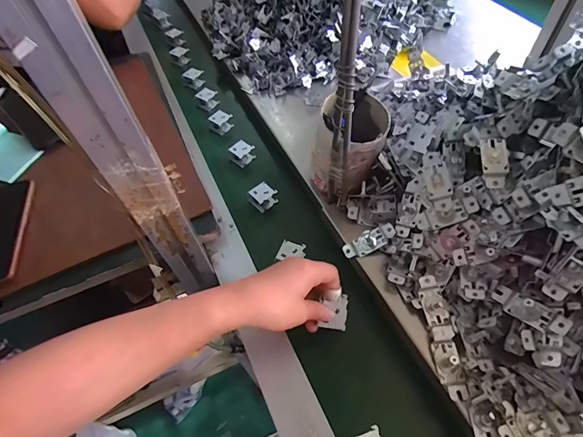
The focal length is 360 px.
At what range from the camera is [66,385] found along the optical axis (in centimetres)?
27.2

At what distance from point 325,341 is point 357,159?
22.7 centimetres

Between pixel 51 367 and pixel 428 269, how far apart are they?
358mm

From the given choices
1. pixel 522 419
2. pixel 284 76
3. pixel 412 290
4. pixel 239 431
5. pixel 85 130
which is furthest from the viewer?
pixel 239 431

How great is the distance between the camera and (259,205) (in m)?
0.518

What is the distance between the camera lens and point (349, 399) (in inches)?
17.29

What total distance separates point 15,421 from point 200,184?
32.6 centimetres

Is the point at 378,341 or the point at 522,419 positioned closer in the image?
the point at 522,419

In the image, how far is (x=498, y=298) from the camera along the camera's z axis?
0.356 m

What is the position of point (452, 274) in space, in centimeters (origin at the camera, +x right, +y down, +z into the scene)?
(17.6, 6.1, 39.1)

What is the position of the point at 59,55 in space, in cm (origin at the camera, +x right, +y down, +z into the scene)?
(-13.5, -9.5, 21.2)

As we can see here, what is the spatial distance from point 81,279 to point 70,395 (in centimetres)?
20.2

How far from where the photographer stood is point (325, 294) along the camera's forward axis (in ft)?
1.257

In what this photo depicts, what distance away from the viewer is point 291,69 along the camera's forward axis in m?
0.646

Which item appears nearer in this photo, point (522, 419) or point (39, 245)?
point (522, 419)

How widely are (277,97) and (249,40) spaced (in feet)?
0.501

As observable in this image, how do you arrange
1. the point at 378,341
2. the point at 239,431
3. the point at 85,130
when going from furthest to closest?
the point at 239,431 > the point at 378,341 > the point at 85,130

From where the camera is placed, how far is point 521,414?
0.319 m

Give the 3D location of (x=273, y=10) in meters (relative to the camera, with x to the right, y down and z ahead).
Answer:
(-0.035, -0.406, 0.708)

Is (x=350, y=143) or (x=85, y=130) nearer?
(x=85, y=130)

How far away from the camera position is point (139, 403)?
938 mm

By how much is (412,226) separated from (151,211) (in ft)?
0.925

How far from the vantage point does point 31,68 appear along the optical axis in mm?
214
